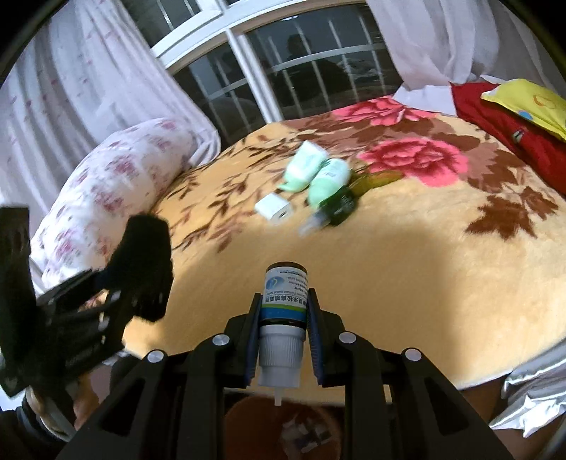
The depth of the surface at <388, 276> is 6.5 in.
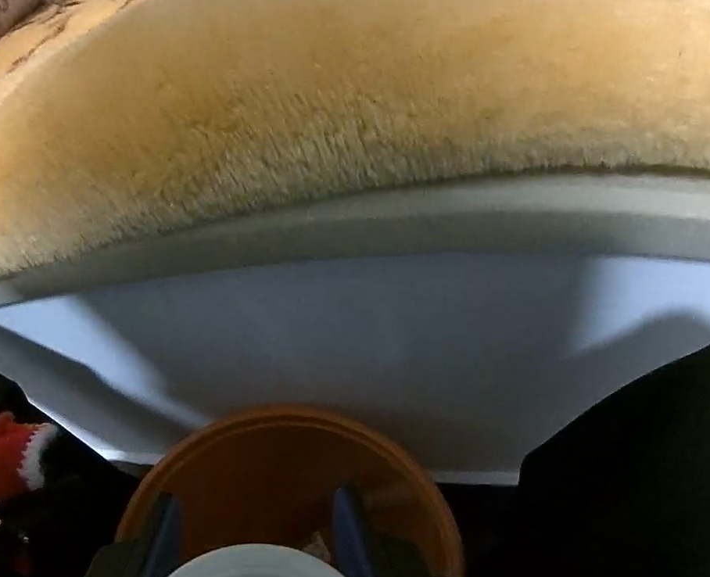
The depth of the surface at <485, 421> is 12.8 in.
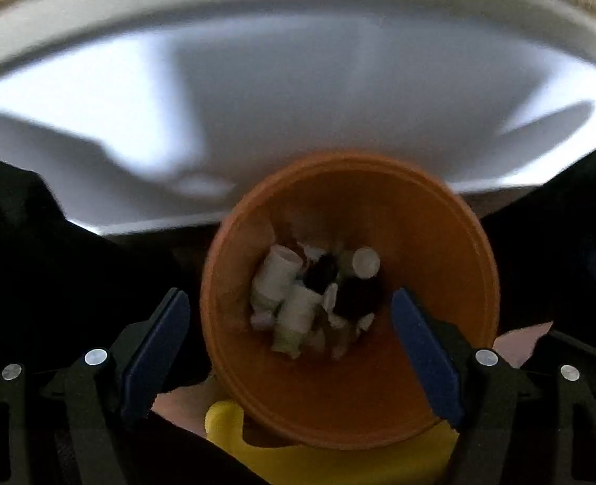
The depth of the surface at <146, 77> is 5.2 in.
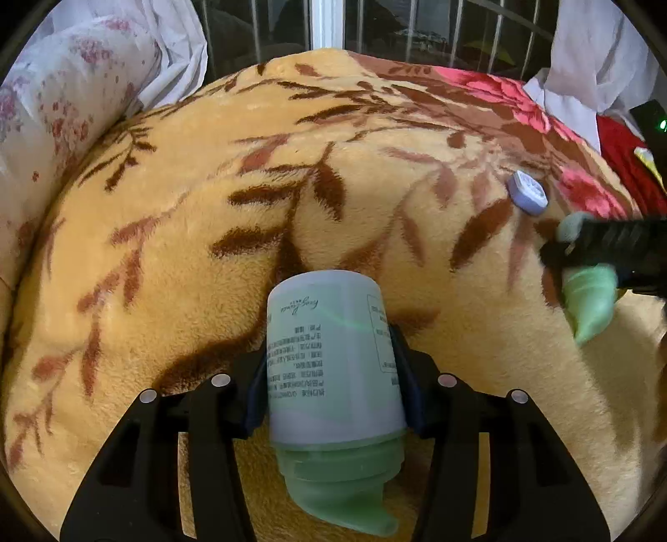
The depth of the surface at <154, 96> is 10.7 in.
